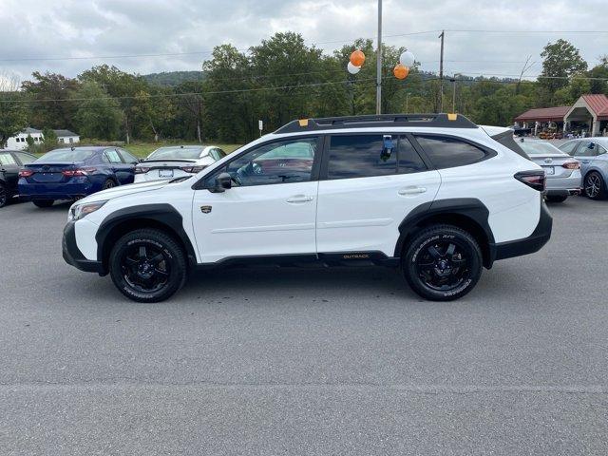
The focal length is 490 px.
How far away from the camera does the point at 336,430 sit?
9.30 ft

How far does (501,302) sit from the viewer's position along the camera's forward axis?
16.1 ft

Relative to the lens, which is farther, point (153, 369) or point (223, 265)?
point (223, 265)

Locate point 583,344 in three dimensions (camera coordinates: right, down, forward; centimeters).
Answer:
(224, 93, 389)

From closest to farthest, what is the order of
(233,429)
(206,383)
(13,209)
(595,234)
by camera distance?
(233,429), (206,383), (595,234), (13,209)

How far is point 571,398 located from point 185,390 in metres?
2.53

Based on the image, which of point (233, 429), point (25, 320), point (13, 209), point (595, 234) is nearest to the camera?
point (233, 429)

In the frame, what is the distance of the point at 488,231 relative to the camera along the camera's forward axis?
4828mm

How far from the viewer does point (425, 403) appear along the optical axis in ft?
10.2

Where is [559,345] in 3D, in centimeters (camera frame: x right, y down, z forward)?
(204, 94, 388)

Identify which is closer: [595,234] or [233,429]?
[233,429]

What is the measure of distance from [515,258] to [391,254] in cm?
258

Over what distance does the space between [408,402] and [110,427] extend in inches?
72.5

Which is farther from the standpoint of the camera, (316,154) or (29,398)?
(316,154)

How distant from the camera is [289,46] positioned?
7475cm

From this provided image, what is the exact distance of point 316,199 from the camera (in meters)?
4.77

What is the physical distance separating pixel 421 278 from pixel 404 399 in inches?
75.5

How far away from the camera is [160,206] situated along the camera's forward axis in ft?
15.9

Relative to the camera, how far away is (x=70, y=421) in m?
2.97

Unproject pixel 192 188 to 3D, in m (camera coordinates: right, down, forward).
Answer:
(-1.13, -0.40, 4.90)

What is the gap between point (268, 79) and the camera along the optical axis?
75.8 meters

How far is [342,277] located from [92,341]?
2.84 m

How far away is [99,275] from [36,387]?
2.24 m
